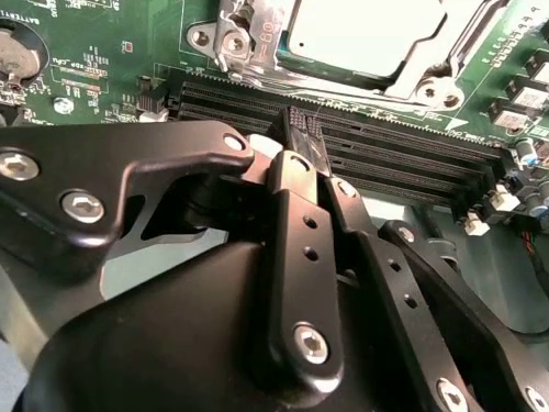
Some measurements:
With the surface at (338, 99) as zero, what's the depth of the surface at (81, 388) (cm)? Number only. -11.4
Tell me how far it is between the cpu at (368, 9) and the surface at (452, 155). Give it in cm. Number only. 8.0
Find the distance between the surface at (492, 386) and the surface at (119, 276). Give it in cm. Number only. 13.4
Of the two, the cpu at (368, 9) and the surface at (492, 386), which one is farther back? cpu at (368, 9)
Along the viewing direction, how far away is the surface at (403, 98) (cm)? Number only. 16.2
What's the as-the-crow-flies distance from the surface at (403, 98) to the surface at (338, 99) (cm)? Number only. 2.4
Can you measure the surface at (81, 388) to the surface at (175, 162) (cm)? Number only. 5.6
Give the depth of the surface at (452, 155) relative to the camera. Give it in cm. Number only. 18.5
